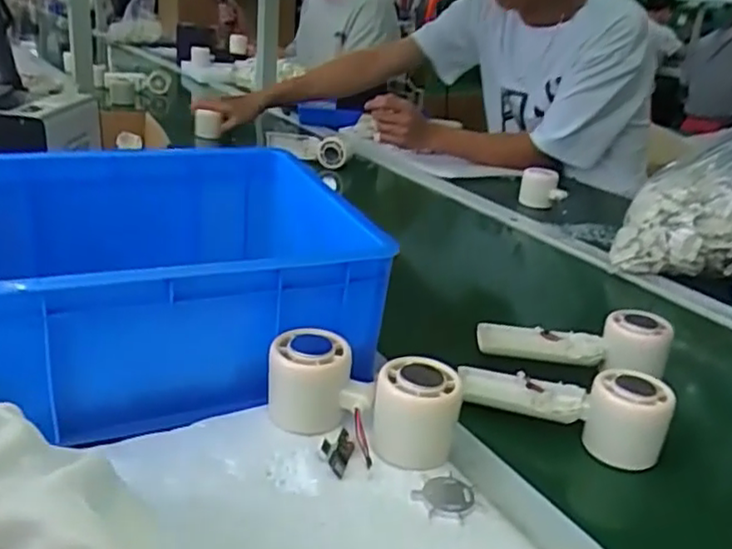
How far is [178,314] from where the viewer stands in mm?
428

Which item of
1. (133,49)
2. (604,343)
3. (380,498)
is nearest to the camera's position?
(380,498)

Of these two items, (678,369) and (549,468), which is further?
(678,369)

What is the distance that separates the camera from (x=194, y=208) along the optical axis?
0.643 meters

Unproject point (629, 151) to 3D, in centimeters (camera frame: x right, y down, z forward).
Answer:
(51.4, -23.9, 129.9)

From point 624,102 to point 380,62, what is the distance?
1.567 feet

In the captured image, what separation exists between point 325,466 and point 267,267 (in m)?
0.134

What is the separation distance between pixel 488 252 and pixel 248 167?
0.851 metres

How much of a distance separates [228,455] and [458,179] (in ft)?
2.871

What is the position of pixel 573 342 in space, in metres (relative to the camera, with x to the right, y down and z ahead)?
(0.186, 0.061, 0.596)

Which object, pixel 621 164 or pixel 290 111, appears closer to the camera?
pixel 621 164

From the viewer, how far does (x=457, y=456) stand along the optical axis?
468 mm

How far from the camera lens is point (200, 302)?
427mm

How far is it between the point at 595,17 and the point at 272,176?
0.738 meters

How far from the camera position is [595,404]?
0.489m

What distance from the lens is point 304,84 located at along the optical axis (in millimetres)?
1364

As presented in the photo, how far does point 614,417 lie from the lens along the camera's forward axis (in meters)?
0.478

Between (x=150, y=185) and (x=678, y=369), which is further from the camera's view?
(x=678, y=369)

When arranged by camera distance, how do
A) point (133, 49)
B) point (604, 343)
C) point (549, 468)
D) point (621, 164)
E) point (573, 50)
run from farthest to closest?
point (133, 49) > point (621, 164) > point (573, 50) > point (604, 343) > point (549, 468)

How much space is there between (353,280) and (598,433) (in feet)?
0.699

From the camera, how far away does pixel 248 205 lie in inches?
25.62

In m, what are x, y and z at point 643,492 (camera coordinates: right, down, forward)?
(0.201, 0.158, 0.484)

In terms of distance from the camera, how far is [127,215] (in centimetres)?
63.6
